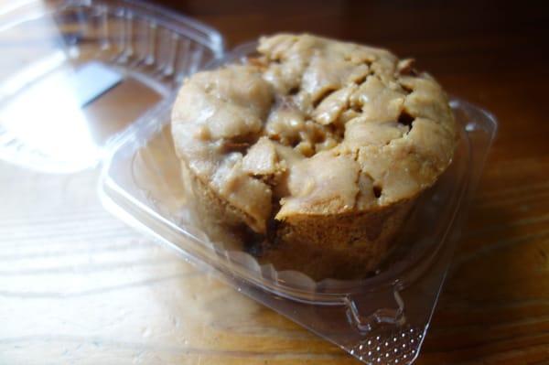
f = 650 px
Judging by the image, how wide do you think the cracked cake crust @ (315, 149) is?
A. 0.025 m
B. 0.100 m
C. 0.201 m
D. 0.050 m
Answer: B
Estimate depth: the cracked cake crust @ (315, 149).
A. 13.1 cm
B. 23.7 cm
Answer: B
